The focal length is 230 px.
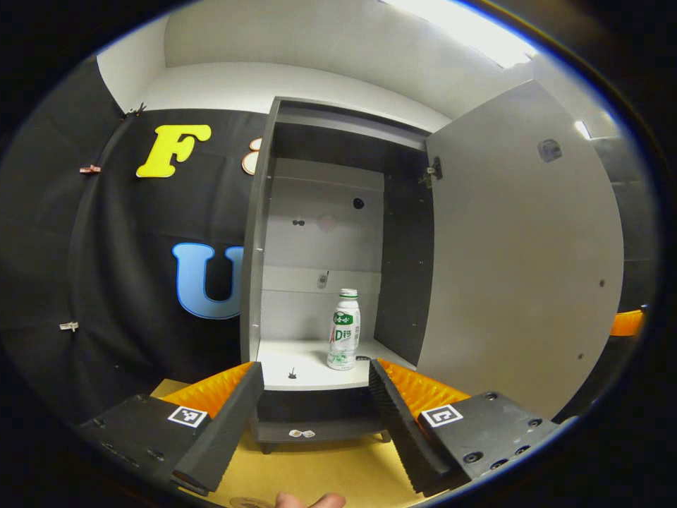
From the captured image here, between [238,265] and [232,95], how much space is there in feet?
3.224

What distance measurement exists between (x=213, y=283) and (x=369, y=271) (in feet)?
1.679

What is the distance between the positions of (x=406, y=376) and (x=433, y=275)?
34.3 cm

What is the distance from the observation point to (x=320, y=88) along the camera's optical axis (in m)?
1.006

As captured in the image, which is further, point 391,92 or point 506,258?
point 391,92

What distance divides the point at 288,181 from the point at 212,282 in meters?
0.449

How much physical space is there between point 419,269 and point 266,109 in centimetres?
104.4

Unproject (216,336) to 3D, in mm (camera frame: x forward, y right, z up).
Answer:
(647, -415, -325)

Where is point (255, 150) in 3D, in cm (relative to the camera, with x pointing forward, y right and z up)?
(79.3, -33.0, 48.7)

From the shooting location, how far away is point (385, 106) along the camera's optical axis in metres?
1.137

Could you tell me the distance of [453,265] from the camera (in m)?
0.370

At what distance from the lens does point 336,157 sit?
1.953 feet

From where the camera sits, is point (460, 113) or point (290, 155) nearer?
point (290, 155)

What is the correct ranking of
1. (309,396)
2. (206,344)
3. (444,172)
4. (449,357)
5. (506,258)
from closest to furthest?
(506,258), (449,357), (444,172), (309,396), (206,344)

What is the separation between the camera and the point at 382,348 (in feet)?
1.835

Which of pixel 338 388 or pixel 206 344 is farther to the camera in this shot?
pixel 206 344

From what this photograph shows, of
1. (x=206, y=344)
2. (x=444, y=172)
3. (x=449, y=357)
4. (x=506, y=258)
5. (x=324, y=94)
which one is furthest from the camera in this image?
(x=324, y=94)

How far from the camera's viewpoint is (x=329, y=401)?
50.8cm

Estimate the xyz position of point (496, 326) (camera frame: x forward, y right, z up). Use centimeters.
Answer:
(25.5, 23.6, -11.7)

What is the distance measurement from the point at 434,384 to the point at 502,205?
0.303 meters

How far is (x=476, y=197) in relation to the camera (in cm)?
32.1

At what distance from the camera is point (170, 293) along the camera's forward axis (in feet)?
1.968

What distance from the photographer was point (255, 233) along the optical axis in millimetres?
326
